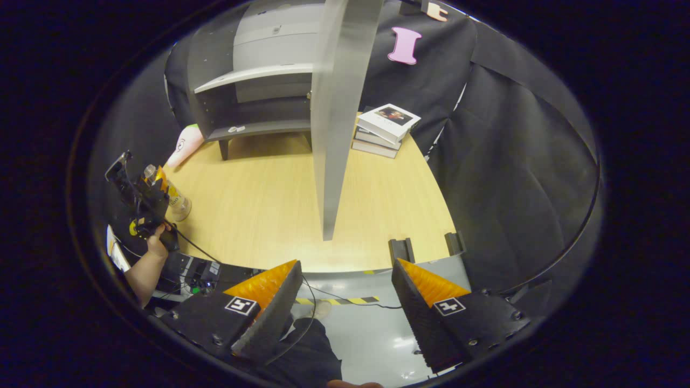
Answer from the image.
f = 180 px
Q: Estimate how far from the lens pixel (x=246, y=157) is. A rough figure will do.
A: 0.49 m, roughly.
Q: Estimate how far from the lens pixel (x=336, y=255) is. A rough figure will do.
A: 0.35 m, roughly.
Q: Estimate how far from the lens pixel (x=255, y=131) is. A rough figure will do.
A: 0.40 m, roughly.
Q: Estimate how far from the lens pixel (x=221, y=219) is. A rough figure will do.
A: 0.36 m, roughly.
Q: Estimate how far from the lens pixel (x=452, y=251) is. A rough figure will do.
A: 0.35 m, roughly.
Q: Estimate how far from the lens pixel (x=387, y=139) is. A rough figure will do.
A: 0.50 m, roughly.
